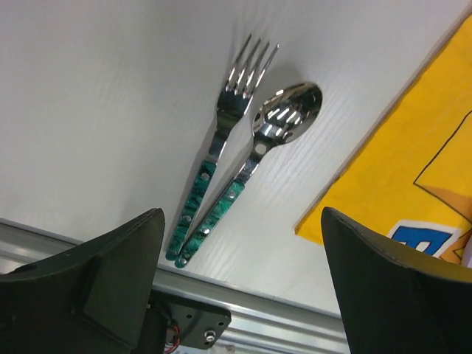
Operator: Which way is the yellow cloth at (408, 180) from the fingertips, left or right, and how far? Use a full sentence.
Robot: The off-center distance of the yellow cloth from the gripper centerline is 156 mm right.
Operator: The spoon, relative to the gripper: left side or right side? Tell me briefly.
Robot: The spoon lies to the gripper's right.
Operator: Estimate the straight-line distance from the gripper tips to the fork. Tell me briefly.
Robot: The fork sits 106 mm from the gripper's fingertips.
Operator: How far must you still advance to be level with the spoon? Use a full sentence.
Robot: Moving straight along its axis, the tool tip reaches the level of the spoon after 87 mm.
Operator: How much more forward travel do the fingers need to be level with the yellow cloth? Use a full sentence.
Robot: The remaining forward travel before the fingers are even with the yellow cloth is 90 mm.
